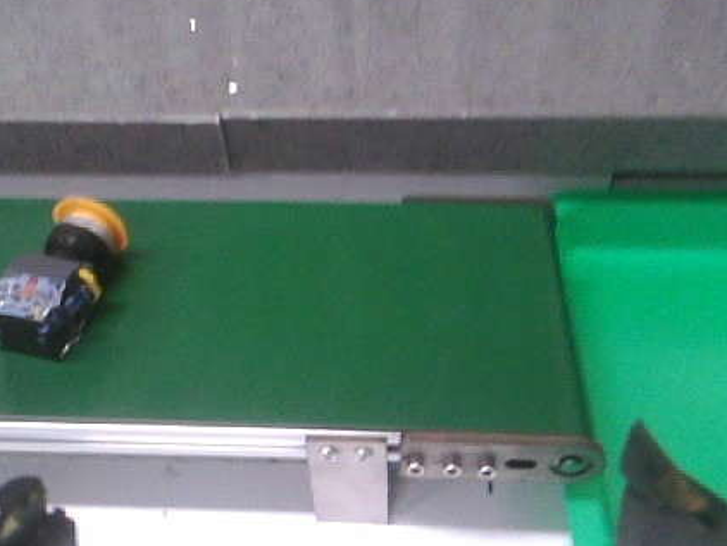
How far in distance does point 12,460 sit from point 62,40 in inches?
10.56

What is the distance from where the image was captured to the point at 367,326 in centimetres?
38.7

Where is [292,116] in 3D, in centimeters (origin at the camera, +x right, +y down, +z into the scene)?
(-4.0, -8.6, 47.0)

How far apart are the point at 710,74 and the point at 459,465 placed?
0.281 meters

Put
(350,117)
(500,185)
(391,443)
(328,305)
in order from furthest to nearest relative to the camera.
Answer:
(500,185)
(350,117)
(328,305)
(391,443)

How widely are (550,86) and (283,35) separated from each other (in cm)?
16.8

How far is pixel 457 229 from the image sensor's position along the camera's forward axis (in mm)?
431

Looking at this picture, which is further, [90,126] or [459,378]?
[90,126]

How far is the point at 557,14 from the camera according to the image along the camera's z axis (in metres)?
0.545

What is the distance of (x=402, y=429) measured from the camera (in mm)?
346

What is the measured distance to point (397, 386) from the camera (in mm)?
362

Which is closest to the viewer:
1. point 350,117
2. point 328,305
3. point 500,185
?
point 328,305

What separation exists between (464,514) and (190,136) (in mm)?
250

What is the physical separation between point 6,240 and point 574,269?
1.044 feet

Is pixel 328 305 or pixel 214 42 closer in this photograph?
pixel 328 305

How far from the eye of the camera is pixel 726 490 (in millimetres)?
400

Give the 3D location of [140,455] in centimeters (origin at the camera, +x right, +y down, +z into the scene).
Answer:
(-9.7, 7.9, 36.2)

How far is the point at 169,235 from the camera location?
43.3cm

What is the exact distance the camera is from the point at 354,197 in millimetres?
508

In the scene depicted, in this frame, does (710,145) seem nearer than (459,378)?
No

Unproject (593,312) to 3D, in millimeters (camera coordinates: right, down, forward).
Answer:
(129, 22, 484)

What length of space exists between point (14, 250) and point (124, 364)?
103 millimetres

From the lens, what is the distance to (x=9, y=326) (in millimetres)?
365
